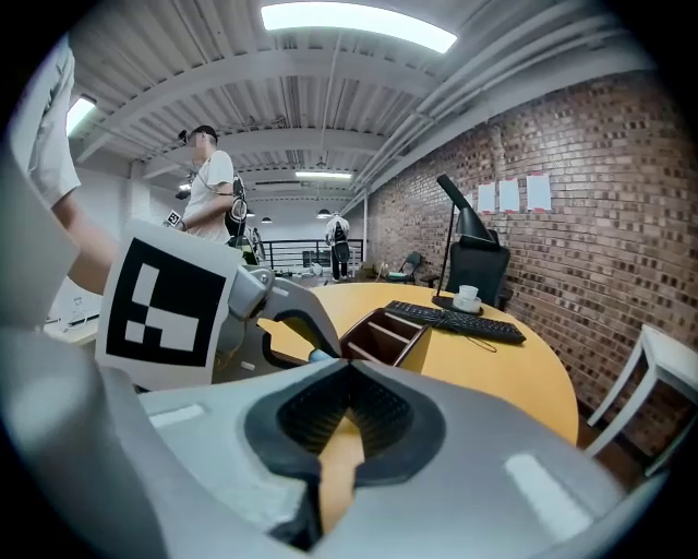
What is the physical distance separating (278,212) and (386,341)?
531.5cm

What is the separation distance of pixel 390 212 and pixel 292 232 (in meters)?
2.992

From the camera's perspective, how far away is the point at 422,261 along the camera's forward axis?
8.383ft

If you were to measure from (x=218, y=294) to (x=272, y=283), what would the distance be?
2.21 inches

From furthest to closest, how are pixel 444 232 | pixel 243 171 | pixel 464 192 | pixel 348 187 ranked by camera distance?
pixel 348 187 > pixel 243 171 > pixel 444 232 > pixel 464 192

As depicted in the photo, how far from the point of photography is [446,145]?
1.693 meters

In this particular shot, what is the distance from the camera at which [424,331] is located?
235mm

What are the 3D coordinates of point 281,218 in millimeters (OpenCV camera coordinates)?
(-2104, -1770, 4668)

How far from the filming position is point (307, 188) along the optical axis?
4557mm

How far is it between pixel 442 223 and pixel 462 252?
946 millimetres

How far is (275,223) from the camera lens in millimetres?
4655

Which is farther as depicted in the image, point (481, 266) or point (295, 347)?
point (481, 266)

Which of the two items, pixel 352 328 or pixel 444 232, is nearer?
pixel 352 328

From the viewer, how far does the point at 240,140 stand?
2055mm

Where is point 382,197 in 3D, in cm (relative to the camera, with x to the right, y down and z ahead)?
(79.2, -202.2, 390.4)

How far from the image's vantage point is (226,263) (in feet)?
0.272

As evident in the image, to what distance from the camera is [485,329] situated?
1.288ft
